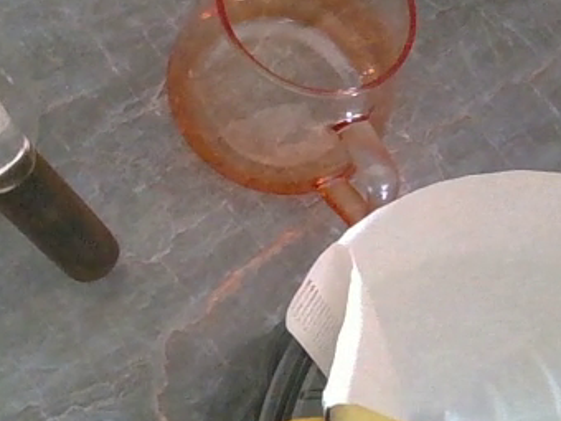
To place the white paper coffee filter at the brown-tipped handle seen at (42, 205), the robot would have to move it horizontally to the left in the image.
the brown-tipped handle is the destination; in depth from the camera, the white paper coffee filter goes farther
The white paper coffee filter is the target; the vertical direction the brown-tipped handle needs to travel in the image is down.
